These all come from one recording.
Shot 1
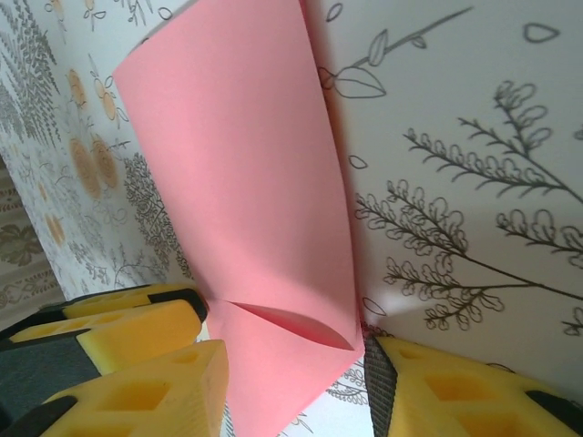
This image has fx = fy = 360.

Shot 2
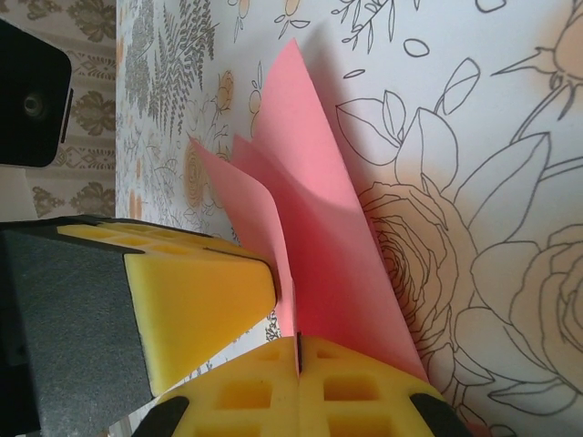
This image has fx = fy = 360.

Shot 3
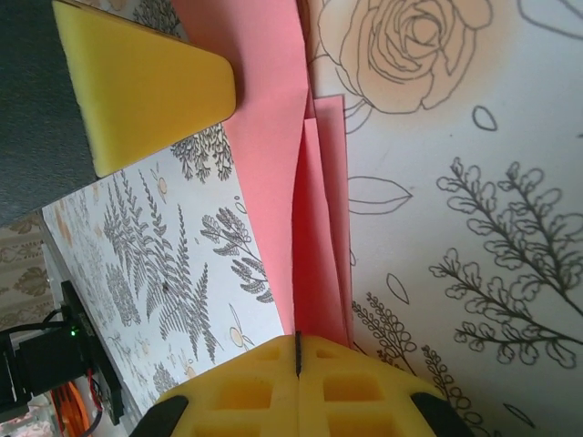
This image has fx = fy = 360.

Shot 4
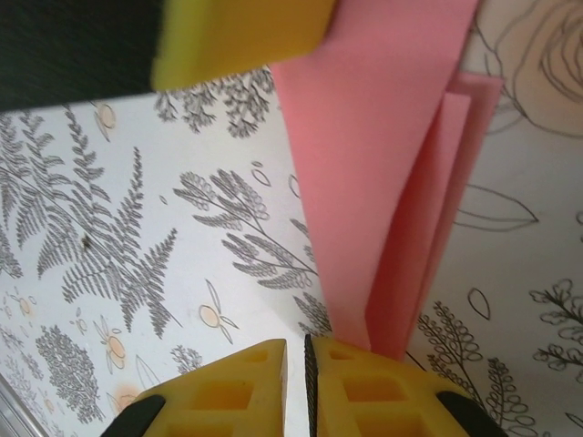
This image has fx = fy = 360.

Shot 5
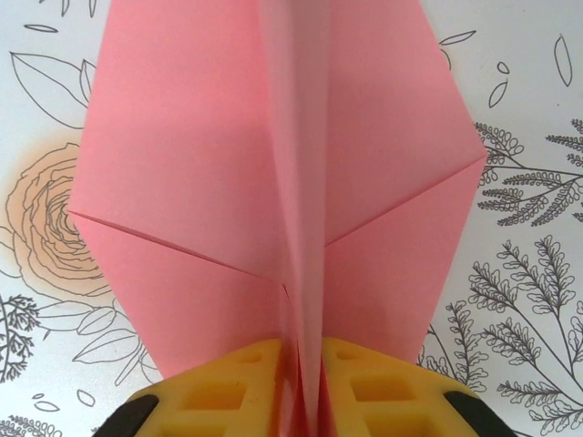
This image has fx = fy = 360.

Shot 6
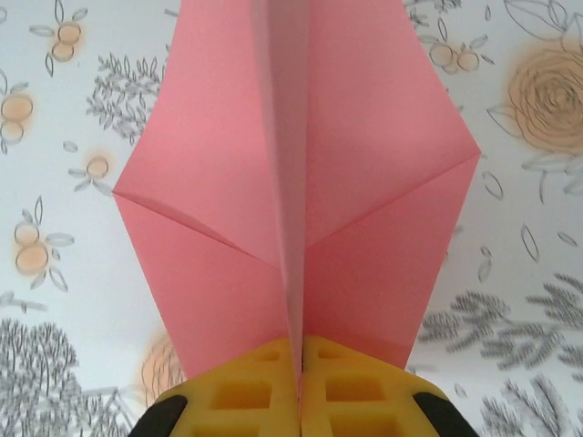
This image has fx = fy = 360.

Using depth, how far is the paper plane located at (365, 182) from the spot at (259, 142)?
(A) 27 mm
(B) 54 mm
(A) 27 mm
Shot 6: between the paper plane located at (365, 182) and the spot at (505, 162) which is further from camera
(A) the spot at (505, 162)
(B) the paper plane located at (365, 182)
(A) the spot at (505, 162)
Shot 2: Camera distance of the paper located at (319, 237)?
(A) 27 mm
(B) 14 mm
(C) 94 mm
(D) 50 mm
(C) 94 mm
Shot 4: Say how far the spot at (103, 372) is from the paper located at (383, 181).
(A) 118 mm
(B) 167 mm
(B) 167 mm
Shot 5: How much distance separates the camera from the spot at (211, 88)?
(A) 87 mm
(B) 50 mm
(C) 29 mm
(A) 87 mm
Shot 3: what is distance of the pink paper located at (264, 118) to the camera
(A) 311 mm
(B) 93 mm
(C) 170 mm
(B) 93 mm
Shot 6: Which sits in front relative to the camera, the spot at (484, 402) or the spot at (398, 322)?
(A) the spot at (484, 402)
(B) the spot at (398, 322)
(B) the spot at (398, 322)
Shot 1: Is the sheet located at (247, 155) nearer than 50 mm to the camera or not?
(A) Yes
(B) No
(B) No
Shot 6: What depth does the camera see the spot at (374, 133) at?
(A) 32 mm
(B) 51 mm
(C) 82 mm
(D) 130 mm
(C) 82 mm
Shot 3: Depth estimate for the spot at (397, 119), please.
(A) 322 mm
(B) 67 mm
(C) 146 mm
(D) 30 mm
(B) 67 mm
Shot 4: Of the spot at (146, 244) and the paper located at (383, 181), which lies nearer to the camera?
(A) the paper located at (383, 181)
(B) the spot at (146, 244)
(A) the paper located at (383, 181)
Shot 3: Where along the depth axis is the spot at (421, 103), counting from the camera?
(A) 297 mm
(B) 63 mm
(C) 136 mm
(B) 63 mm
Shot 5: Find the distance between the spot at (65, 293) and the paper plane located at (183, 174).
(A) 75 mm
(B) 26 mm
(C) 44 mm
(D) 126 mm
(C) 44 mm
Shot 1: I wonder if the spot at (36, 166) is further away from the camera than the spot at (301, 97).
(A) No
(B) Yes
(B) Yes
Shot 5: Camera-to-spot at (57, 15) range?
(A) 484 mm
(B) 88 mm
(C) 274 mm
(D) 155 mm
(B) 88 mm
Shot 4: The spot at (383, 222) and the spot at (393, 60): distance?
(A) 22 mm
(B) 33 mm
(B) 33 mm
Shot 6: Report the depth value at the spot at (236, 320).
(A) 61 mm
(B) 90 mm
(B) 90 mm
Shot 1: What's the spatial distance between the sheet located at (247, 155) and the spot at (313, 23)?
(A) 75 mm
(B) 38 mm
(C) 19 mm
(B) 38 mm
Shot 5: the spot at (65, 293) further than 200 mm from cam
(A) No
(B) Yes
(A) No
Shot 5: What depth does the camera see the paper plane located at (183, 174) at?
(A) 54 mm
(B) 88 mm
(B) 88 mm
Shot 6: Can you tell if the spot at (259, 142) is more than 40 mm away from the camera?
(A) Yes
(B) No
(A) Yes
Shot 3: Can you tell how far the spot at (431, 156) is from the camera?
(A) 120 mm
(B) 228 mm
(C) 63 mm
(C) 63 mm
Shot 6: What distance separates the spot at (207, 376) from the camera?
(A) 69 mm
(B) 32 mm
(A) 69 mm
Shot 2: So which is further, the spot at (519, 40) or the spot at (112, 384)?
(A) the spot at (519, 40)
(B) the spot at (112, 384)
(B) the spot at (112, 384)
